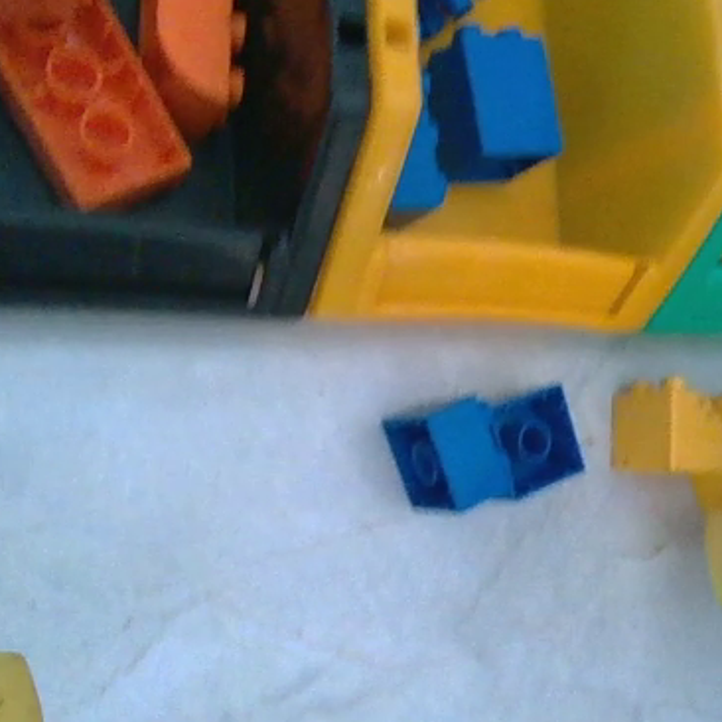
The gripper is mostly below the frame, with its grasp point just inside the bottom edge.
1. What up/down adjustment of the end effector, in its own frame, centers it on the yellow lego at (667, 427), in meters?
The gripper should go 0.056 meters down.
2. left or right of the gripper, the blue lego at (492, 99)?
right
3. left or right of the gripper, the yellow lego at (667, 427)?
right
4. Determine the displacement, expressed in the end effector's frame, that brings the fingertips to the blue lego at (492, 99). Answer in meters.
Shift 0.023 meters right, 0.051 meters up and 0.187 meters forward.
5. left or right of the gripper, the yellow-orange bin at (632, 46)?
right
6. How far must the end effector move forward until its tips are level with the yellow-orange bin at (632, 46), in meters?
About 0.213 meters along the axis.
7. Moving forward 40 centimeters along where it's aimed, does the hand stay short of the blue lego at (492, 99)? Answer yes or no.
No.
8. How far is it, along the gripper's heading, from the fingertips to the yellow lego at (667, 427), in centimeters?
The yellow lego at (667, 427) is 17.3 centimeters ahead.
